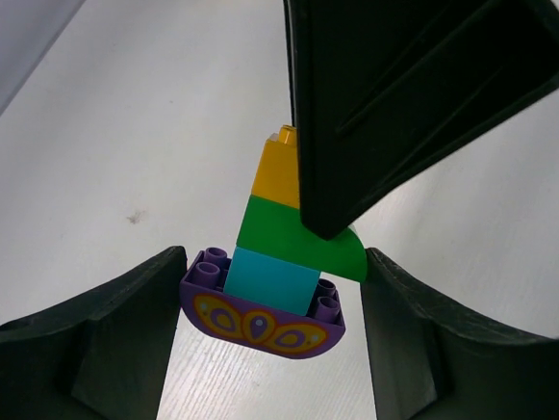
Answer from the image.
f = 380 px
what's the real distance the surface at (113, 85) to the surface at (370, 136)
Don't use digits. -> forty-five centimetres
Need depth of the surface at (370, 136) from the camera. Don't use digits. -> ten centimetres
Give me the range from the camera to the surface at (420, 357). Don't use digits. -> eight centimetres
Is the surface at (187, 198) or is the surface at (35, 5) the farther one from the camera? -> the surface at (35, 5)
